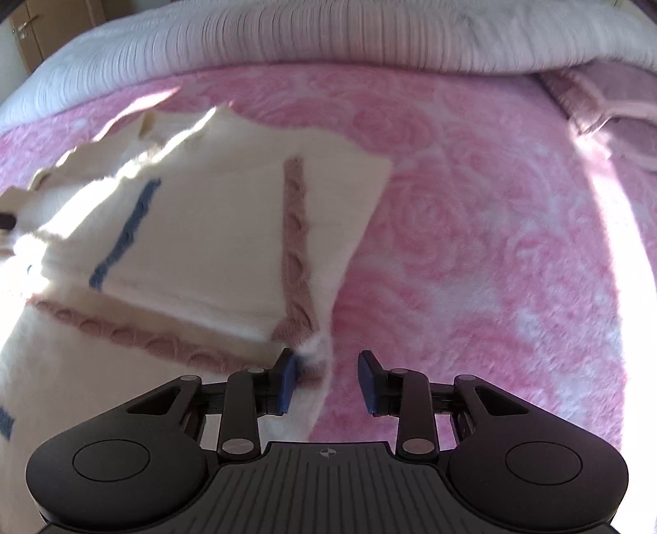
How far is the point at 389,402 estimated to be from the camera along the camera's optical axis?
92mm

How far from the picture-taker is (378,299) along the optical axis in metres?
0.19

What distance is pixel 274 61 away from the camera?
401mm

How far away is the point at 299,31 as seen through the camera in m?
0.36

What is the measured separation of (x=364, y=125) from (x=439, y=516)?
1.056ft

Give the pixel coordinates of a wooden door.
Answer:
(29, 29)

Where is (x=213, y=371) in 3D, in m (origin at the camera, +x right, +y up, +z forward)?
(-0.051, -0.051, 0.145)

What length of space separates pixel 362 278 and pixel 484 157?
195 millimetres

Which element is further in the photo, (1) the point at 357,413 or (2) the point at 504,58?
(2) the point at 504,58

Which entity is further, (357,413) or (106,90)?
(106,90)

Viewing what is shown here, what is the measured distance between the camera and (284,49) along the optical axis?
1.273ft

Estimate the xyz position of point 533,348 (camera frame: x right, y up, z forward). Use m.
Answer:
(0.151, -0.052, 0.160)

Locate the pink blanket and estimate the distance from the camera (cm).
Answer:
(492, 226), 21.4 cm

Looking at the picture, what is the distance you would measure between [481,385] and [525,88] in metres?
0.50

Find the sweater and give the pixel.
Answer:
(205, 246)

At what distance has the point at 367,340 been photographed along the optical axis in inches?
6.86

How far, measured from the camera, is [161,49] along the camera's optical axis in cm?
40.9

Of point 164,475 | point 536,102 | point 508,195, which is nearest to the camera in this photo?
point 164,475

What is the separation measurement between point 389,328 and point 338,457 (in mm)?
130

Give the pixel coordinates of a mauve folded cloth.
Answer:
[607, 107]

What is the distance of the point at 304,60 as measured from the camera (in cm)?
38.7

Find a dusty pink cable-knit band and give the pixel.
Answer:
[296, 246]
